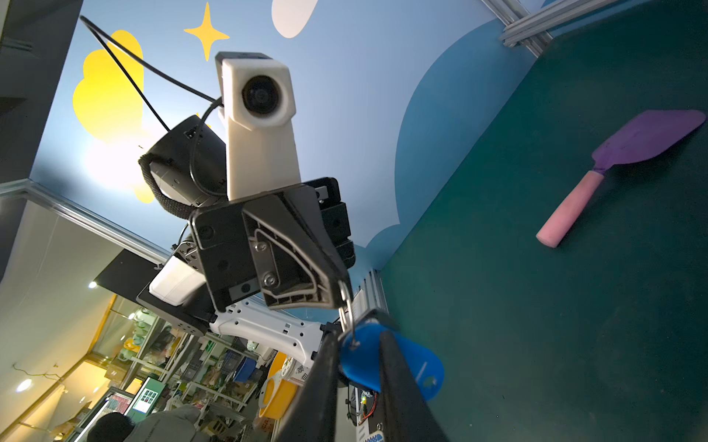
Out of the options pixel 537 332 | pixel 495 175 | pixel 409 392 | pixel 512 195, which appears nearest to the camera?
pixel 409 392

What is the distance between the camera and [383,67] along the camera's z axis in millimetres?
622

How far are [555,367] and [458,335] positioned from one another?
13.8 centimetres

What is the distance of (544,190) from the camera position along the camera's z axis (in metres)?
0.39

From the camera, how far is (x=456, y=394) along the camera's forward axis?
34.7 centimetres

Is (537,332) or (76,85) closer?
(537,332)

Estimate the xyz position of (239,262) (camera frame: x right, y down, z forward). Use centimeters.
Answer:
(-7.2, 3.4, 15.2)

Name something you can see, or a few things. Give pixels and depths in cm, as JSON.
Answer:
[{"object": "purple shovel", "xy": [644, 140], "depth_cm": 29.0}, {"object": "keys", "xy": [362, 363], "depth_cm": 9.0}]

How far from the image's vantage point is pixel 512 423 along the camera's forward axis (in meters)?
0.28

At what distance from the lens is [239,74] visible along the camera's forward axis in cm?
11.9

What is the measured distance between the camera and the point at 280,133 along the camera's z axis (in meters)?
0.14

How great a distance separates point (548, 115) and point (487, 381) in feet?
1.46

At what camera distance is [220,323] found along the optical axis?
0.40 m

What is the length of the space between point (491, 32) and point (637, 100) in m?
0.38

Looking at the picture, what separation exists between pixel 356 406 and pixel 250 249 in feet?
1.65

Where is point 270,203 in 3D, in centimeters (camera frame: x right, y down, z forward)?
(-4.8, 0.1, 14.0)

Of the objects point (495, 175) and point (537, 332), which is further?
point (495, 175)

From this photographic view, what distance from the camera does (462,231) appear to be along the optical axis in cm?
51.2
